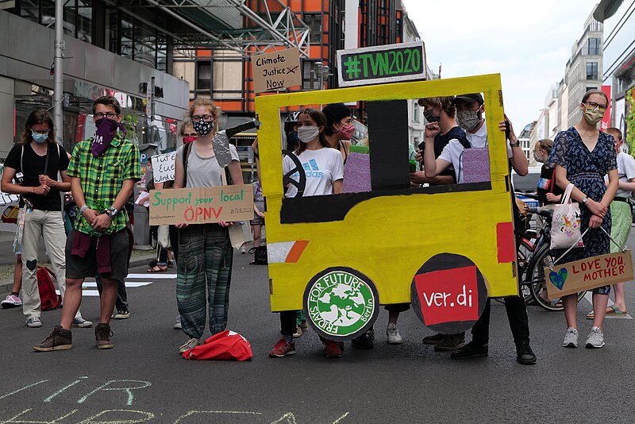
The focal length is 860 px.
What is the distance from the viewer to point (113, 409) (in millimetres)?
4723

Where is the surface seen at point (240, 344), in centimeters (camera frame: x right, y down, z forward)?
(-55, 96, 621)

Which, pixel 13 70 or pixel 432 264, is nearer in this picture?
pixel 432 264

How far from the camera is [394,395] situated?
5.11 meters

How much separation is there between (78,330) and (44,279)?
4.40ft

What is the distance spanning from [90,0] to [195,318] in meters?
17.8

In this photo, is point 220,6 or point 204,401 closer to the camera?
point 204,401

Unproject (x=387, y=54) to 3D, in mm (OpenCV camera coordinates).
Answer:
(489, -1097, 6012)

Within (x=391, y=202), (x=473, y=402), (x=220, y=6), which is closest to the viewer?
(x=473, y=402)

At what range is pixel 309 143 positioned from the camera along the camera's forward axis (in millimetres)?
6430

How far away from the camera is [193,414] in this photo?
182 inches

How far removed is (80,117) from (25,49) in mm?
1999

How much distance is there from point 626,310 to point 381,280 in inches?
156

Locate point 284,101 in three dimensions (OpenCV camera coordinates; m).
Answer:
(-0.23, -0.77, 6.00)

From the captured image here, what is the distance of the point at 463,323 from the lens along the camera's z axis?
5988 millimetres

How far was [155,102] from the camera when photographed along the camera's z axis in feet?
84.6

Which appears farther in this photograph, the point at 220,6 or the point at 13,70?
the point at 220,6

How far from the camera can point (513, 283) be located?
19.5 feet

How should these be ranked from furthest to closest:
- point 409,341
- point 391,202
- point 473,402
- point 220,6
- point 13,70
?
point 220,6 → point 13,70 → point 409,341 → point 391,202 → point 473,402

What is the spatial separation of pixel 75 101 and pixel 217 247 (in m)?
13.6

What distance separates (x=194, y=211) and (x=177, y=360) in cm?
109

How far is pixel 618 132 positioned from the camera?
388 inches

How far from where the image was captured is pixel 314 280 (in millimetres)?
6109
